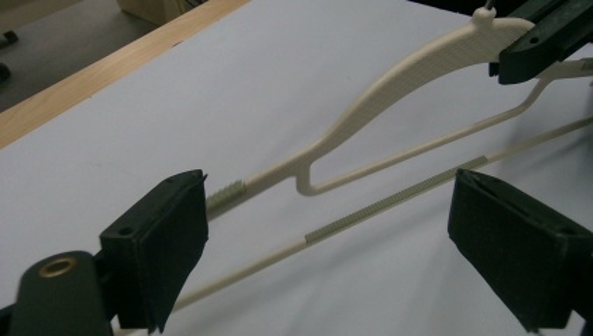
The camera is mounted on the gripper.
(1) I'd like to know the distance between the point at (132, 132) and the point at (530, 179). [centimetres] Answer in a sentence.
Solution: The point at (132, 132) and the point at (530, 179) sit about 36.0 cm from each other.
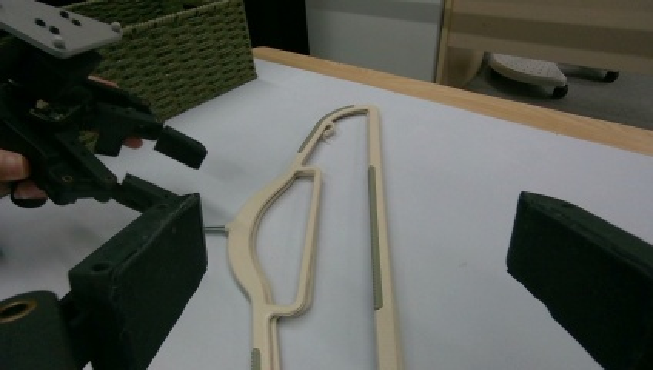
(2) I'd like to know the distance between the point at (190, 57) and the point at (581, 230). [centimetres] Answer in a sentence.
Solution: The point at (190, 57) and the point at (581, 230) sit about 48.4 cm from each other.
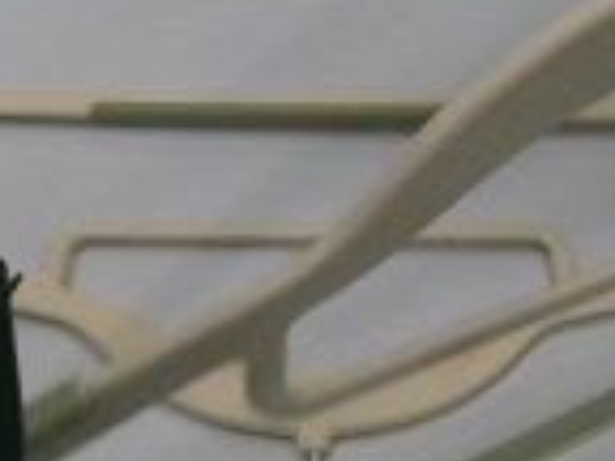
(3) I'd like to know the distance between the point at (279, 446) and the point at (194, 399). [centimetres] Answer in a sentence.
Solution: The point at (279, 446) and the point at (194, 399) sit about 2.5 cm from each other.
